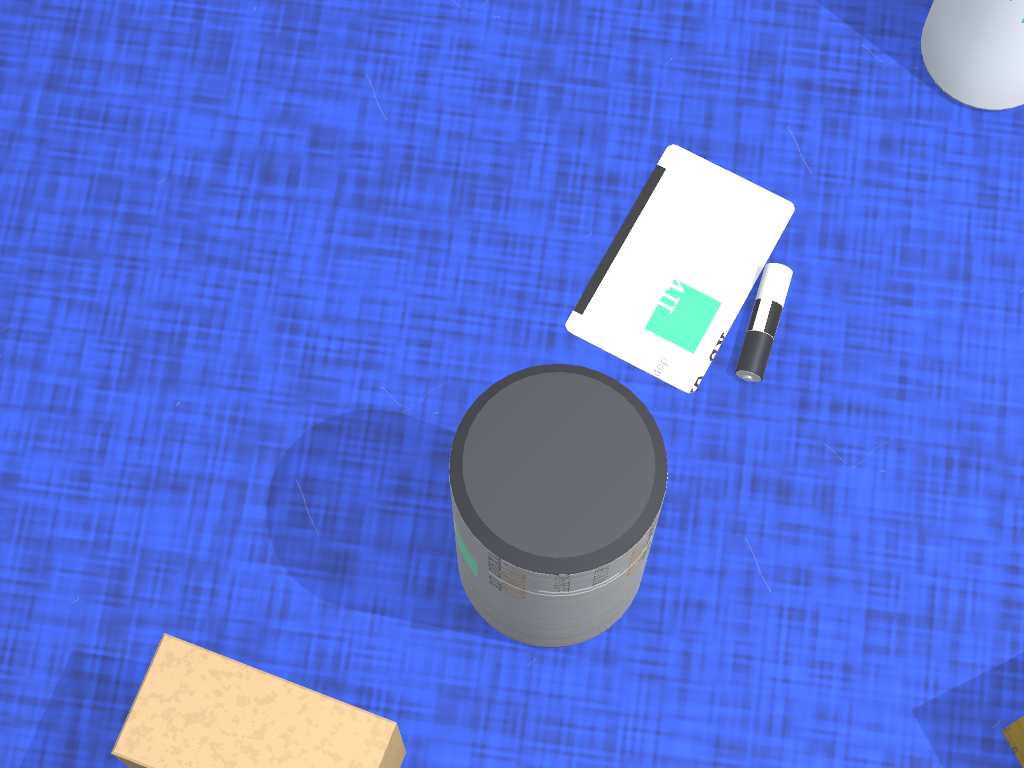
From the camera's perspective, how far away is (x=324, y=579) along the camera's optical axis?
0.734m

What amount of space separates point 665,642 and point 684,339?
11.3cm

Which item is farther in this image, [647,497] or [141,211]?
[141,211]

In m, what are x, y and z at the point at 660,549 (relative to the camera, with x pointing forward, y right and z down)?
(0.738, 0.053, 0.059)

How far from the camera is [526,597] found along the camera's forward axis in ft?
2.138

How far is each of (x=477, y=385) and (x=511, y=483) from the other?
0.465ft

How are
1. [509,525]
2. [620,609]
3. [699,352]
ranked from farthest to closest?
[699,352] → [620,609] → [509,525]

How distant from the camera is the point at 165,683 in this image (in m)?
0.655

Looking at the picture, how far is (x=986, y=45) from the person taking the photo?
74.5 centimetres

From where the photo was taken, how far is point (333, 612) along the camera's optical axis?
731mm

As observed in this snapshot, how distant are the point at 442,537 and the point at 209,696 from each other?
0.119 meters

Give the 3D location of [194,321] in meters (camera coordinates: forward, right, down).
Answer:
(0.765, -0.117, -0.023)

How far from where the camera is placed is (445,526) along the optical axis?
740mm

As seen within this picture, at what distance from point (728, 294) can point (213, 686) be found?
0.245 meters

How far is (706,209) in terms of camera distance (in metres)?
0.778

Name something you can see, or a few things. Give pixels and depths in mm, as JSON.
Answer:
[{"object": "card", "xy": [680, 268], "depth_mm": 771}]

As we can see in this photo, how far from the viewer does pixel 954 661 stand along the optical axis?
726mm

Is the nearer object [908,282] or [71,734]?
[71,734]
